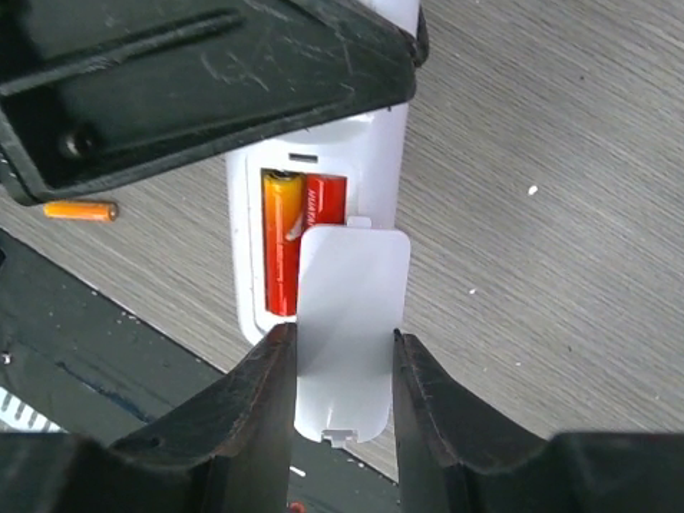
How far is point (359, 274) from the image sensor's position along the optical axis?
14.0cm

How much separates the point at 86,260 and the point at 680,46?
1.120ft

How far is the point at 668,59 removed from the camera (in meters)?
0.260

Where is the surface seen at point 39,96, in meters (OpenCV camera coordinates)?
(-0.061, -0.032, 0.114)

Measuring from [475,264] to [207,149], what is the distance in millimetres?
209

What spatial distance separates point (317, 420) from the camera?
15.3 cm

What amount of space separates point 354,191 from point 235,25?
0.046 metres

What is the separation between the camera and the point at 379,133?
5.15 inches

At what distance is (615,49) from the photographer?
0.263m

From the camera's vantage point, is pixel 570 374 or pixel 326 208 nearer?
pixel 326 208

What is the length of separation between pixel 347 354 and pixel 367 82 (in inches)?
2.75

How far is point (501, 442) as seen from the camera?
0.244 feet

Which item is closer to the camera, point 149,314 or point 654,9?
point 654,9

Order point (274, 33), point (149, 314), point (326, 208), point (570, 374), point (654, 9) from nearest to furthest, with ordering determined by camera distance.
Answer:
1. point (274, 33)
2. point (326, 208)
3. point (654, 9)
4. point (570, 374)
5. point (149, 314)

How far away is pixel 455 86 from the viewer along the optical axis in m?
0.281

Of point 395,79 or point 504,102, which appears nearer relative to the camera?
point 395,79

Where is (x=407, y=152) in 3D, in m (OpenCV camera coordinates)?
(0.034, -0.054, 0.294)

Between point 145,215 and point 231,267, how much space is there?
59 mm

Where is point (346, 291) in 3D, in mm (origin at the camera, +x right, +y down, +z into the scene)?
(1, 9, 141)

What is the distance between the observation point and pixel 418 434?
81 millimetres

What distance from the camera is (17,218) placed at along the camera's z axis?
348mm

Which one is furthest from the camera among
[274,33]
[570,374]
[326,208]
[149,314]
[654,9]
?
[149,314]
